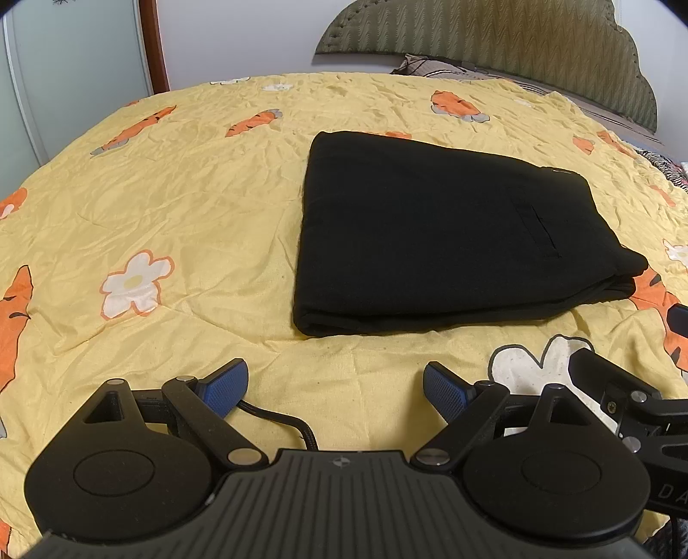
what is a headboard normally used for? It finishes the head end of a bed and gives you something to lean back on.
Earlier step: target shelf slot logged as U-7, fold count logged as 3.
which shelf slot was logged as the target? Slot U-7
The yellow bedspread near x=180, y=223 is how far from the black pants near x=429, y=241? 19.6 cm.
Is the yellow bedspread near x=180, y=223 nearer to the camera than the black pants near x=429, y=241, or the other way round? The black pants.
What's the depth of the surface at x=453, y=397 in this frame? 10.9 cm.
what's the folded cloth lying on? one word Bedspread
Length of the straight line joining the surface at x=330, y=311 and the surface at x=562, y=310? 14.8 cm.
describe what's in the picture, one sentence A folded black garment lies on a yellow bedspread with orange and white prints, with a gripper in the foreground and a tufted headboard at the back.
